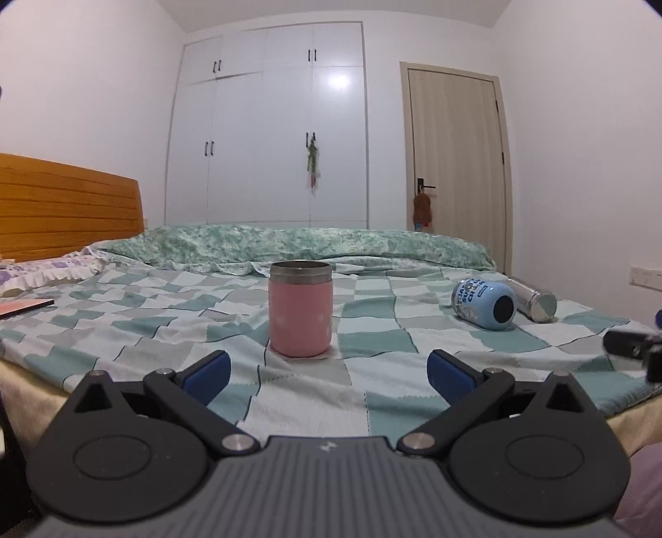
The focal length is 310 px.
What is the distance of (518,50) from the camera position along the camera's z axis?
5.491 feet

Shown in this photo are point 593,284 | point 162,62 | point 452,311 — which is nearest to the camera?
point 452,311

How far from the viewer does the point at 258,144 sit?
2.29m

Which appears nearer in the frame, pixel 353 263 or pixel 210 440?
pixel 210 440

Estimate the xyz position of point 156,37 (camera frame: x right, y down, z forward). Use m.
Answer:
(-1.495, -2.071, 1.748)

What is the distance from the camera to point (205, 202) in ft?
7.80

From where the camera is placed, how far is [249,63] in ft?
7.20

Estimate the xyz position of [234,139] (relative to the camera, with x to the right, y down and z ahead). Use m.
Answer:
(-0.774, -1.131, 2.295)

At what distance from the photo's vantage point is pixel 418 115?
218.0cm

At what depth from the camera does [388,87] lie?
216.1cm

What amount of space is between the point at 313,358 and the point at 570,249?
199.1 centimetres

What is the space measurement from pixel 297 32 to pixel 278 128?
1.02 meters

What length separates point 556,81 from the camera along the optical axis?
1344mm

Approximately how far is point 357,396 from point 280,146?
236.1cm

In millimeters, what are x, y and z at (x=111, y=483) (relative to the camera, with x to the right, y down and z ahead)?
(-41, 40, 38)

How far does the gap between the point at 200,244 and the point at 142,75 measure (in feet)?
5.91

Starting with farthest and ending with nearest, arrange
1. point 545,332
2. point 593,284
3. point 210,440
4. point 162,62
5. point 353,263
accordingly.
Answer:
point 162,62
point 593,284
point 353,263
point 545,332
point 210,440

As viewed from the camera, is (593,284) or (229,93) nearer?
(593,284)

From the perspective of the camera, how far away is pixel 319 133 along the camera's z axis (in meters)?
2.25

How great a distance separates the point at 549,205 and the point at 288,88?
222.4cm

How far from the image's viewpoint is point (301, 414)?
0.23 metres

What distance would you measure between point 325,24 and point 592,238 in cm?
270.6

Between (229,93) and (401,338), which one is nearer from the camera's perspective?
(401,338)
